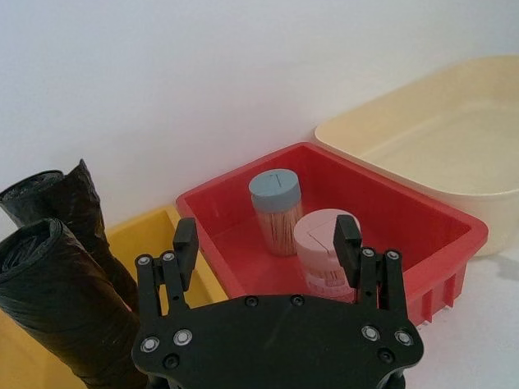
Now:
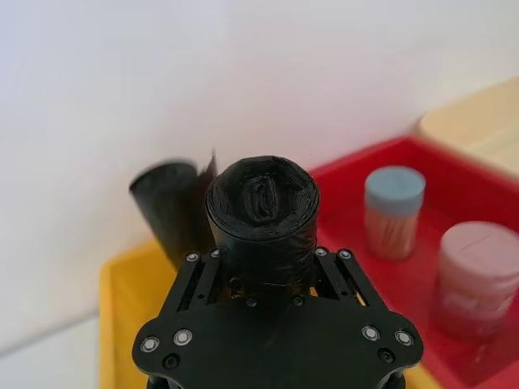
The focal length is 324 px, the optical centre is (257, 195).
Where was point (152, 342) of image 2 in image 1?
on the gripper
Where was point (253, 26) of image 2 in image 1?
[123, 87]
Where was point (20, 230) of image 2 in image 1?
out of view
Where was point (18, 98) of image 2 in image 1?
out of view
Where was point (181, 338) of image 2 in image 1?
on the gripper
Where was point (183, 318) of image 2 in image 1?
on the gripper
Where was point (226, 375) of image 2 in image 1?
on the gripper
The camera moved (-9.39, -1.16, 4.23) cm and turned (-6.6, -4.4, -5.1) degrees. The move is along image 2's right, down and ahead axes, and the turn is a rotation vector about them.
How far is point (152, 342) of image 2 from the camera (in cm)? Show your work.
Match in image 1: it moves with the camera, so can't triangulate
Depth by eye ≈ 11.2 cm
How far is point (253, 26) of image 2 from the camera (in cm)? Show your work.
Match in image 1: (123, 87)
Lens distortion: small
Corrected for the turn = (123, 87) rotated by (6.6, 4.4, 5.1) degrees = (158, 37)
Shift in x = 158 - 253 = -95 px
Pixels from centre = 158 - 257 = -99 px
Depth = (focal length * move right - pixels from centre * move ahead) / shift = (324 * (-9.39) - (-99) * 4.23) / (-95) = (-3042.36 - (-418.77)) / (-95) = -2623.59 / (-95) = 27.6 cm
